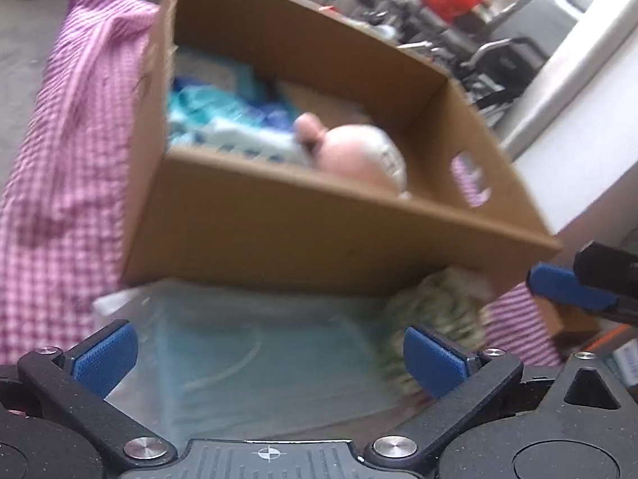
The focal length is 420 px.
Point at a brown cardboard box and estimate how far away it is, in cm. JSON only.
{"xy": [208, 215], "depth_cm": 20.2}
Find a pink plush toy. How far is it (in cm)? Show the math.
Position in the image: (355, 152)
Edges: (295, 133), (405, 165)
Span in the image = sqrt((405 - 295)^2 + (165 - 133)^2) = 115 px
Actual span: about 9.6 cm
Depth = focal length * actual span / span in the image = 420 * 9.6 / 115 = 35.1 cm
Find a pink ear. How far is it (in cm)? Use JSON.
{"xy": [308, 126], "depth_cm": 33.5}
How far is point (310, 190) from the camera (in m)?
0.201
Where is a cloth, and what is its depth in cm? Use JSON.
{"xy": [59, 225], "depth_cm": 24.1}
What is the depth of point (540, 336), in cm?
43.3
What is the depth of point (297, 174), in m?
0.196
